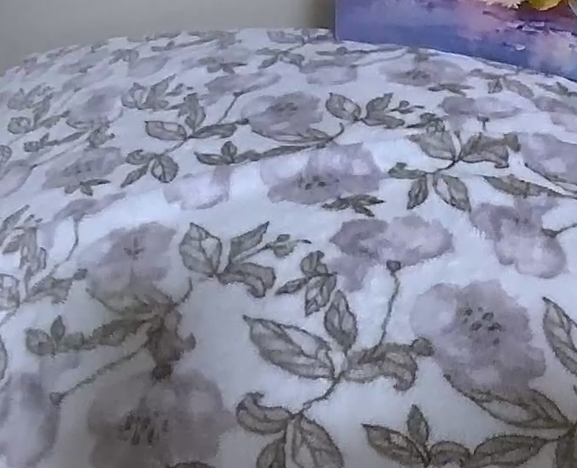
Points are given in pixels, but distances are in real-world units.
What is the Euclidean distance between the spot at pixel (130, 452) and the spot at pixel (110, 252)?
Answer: 142 mm.
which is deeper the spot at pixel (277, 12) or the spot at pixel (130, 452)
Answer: The spot at pixel (277, 12).
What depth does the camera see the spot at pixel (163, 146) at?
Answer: 414 mm.
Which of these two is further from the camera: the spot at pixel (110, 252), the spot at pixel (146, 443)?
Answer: The spot at pixel (110, 252).
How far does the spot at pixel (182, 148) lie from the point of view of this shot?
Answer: 408 mm.
